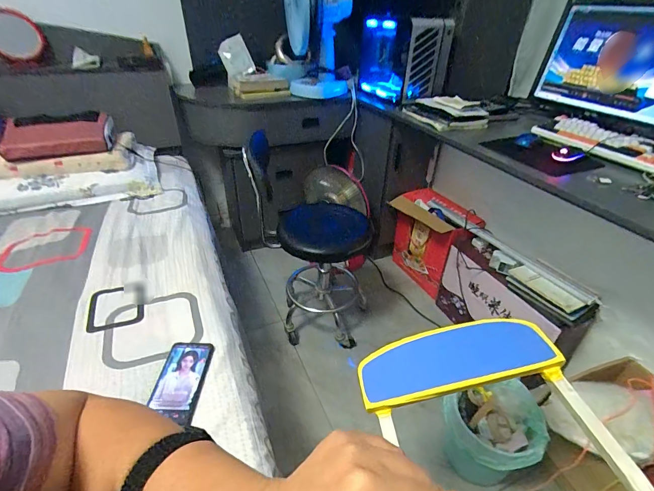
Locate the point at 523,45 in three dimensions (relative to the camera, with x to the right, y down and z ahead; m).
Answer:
(0.880, -0.898, 1.559)

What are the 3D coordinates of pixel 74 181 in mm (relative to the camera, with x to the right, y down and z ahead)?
(-874, -220, 1202)

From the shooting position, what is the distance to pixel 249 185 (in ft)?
6.40

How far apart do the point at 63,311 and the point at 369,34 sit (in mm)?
1410

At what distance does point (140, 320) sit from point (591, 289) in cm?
127.3

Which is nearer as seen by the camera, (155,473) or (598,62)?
(155,473)

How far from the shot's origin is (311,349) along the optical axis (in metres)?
1.35

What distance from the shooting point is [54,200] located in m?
1.16

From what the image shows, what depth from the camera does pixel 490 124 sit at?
1.23 metres

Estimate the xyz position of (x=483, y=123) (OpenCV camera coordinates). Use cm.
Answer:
(54.2, -42.3, 120.7)

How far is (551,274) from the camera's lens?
1136mm

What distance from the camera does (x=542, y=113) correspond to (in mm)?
1296

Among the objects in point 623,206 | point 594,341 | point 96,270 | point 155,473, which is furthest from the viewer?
point 594,341

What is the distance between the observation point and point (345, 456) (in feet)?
0.58

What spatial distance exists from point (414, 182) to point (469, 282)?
0.65m

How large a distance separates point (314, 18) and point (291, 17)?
107 millimetres

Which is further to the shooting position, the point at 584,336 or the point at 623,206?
the point at 584,336

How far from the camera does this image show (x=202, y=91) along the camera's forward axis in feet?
5.19

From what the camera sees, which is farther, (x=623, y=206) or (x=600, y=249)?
(x=600, y=249)

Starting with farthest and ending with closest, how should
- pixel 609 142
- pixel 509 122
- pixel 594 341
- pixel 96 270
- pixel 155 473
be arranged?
pixel 509 122 → pixel 594 341 → pixel 609 142 → pixel 96 270 → pixel 155 473

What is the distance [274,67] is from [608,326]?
1696 millimetres

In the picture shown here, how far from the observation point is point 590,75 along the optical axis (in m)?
1.07

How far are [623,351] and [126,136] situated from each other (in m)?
1.97
